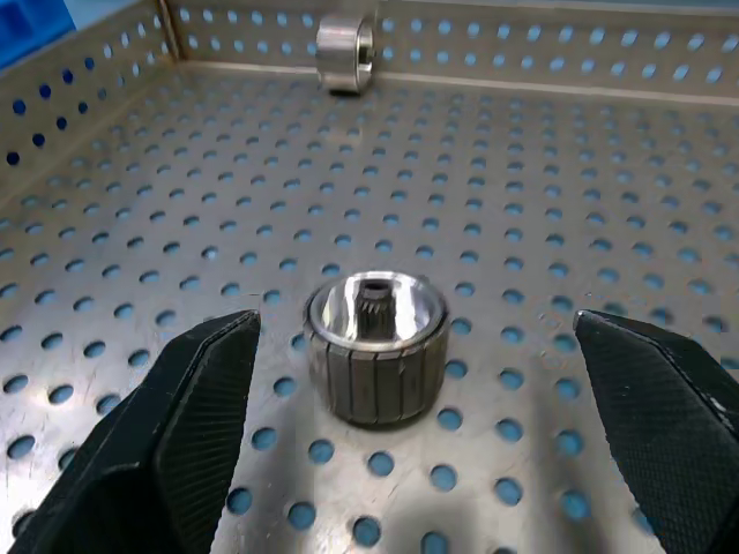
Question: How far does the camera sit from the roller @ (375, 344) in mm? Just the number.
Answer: 108

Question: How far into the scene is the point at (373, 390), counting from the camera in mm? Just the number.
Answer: 111

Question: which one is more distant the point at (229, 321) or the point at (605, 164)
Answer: point at (605, 164)

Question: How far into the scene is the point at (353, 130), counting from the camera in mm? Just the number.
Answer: 231

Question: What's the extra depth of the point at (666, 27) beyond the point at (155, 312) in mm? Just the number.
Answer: 88

